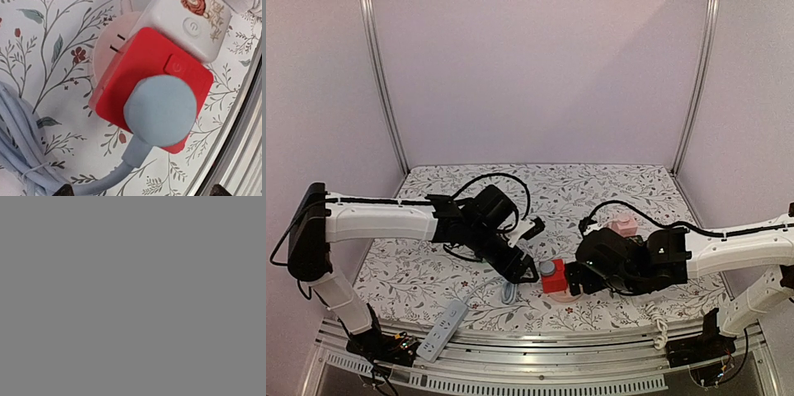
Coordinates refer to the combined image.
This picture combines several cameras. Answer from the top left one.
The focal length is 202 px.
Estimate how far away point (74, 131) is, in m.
0.179
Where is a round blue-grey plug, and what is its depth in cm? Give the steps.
Position in the image: (161, 109)
Edges: (143, 141), (180, 79)
Apparent size = √((180 - 143)² + (141 - 79)²) = 72 px
True size ≈ 3.5 cm
Distance from the camera = focal length · true size / apparent size = 202 · 3.5 / 72 = 9.8 cm
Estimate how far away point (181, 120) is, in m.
0.098
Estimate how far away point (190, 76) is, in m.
0.122
